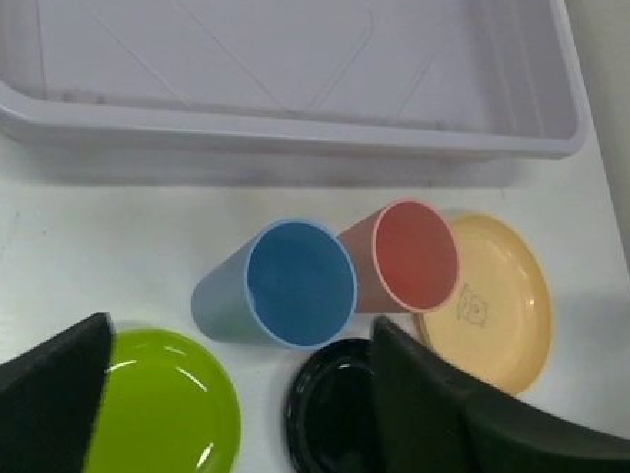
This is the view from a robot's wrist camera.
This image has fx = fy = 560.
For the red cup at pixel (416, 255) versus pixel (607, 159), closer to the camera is the red cup at pixel (416, 255).
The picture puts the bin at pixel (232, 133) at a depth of 381 mm.
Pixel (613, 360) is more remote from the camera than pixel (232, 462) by 324 mm.
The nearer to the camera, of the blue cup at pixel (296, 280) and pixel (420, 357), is pixel (420, 357).
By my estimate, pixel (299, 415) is 465 mm from the camera.
